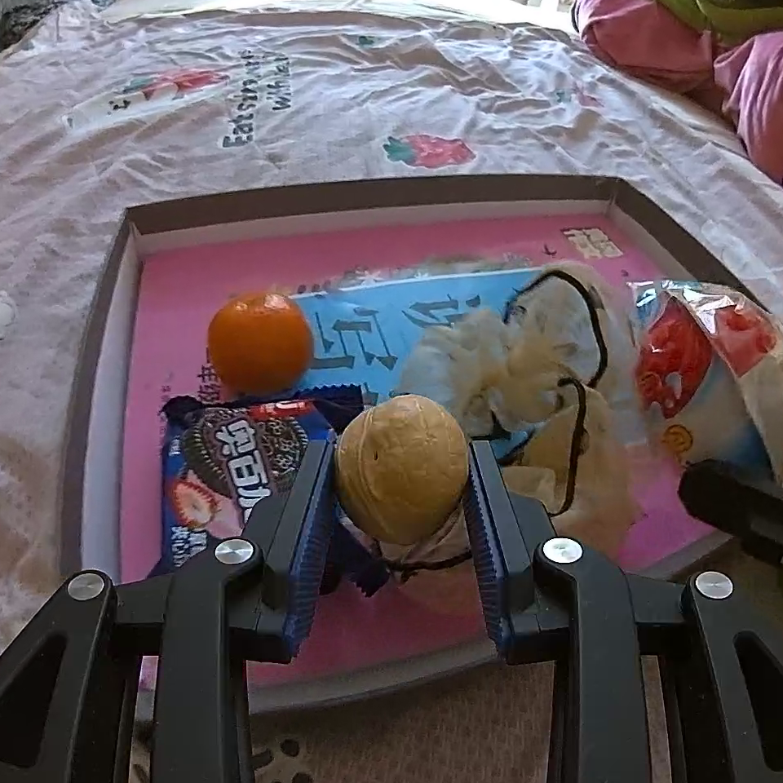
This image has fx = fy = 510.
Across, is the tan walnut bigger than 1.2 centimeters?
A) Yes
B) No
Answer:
A
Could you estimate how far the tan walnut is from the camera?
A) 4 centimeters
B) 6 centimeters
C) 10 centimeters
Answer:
C
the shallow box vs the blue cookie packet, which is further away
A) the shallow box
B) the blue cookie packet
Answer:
A
